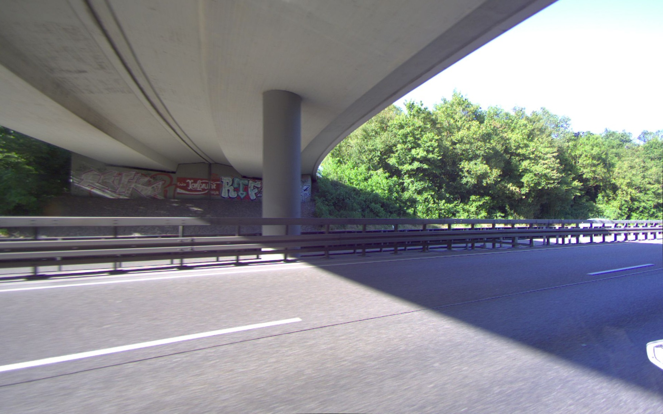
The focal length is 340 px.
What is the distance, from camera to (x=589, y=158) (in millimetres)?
49818

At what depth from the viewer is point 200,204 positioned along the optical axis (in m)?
27.7

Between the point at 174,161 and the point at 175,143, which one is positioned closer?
the point at 175,143

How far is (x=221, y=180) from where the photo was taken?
30.3 metres

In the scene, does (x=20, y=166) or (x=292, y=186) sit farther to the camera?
(x=20, y=166)

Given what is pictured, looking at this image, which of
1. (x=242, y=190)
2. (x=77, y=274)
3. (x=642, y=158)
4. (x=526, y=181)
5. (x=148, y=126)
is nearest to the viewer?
(x=77, y=274)

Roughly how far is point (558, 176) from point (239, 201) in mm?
40920

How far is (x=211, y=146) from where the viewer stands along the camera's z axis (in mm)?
23487

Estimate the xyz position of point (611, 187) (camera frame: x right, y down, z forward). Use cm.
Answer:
(4428, -341, 5428)

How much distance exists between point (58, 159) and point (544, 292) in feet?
106

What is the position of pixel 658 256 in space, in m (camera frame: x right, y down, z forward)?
(10.75, 1.51, 11.28)

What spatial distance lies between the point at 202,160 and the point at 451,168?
28.8 m

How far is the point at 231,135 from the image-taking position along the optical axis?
55.1ft

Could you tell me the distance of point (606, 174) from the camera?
5167cm

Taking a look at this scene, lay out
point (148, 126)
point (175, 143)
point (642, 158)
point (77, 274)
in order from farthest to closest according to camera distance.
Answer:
point (642, 158) > point (175, 143) > point (148, 126) > point (77, 274)

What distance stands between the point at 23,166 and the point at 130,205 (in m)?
6.99

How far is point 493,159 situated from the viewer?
1541 inches

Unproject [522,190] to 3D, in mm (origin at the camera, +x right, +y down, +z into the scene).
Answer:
(23754, -2259, 42732)

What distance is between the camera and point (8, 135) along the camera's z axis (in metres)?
22.4

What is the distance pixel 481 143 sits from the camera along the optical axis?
3746cm

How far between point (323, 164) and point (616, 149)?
61.9 meters

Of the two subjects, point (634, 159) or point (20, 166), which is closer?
point (20, 166)

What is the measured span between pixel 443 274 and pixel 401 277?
43.7 inches
